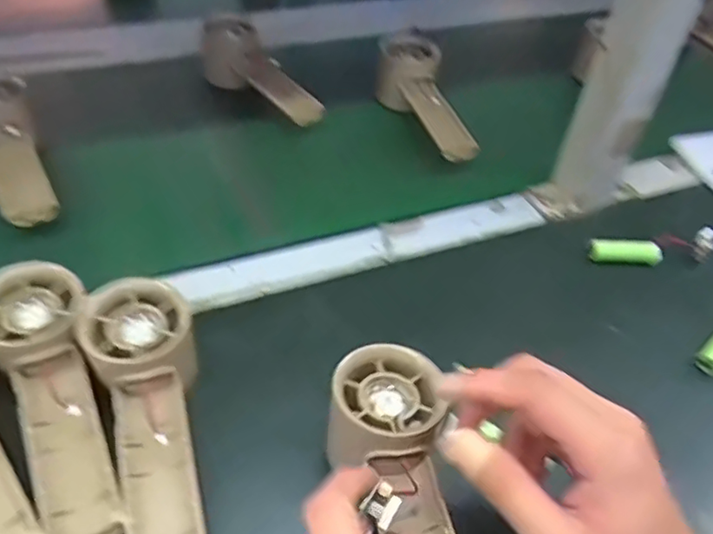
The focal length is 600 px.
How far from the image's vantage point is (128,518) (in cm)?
28.1

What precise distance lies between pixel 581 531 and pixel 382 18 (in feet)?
2.320

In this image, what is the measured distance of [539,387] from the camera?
0.245m

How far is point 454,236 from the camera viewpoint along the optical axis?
18.60 inches

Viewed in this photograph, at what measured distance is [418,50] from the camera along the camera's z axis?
1.904 feet

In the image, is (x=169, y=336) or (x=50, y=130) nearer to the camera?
(x=169, y=336)

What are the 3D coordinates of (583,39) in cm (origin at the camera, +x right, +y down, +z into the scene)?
(24.4, -24.4, 64.5)

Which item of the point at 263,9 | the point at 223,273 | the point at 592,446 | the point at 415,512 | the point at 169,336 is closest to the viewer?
the point at 592,446

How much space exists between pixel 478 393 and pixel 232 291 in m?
0.221

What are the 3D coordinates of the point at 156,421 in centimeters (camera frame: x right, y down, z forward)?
(-10.5, 8.1, 31.5)

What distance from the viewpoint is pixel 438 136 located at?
525 millimetres

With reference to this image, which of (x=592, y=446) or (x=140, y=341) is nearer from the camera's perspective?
(x=592, y=446)

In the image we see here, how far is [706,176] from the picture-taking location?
0.543 metres

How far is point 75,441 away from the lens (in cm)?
31.0

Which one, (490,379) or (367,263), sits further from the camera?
(367,263)

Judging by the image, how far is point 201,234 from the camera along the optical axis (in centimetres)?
53.0

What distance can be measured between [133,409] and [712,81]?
2.606 feet

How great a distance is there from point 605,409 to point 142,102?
519 millimetres

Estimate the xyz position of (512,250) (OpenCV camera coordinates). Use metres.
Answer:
(0.118, -0.012, 0.454)

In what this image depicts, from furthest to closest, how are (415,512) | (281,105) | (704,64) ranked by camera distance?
(704,64)
(281,105)
(415,512)

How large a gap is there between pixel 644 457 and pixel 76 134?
56.1 centimetres

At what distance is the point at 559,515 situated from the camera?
24.0 cm
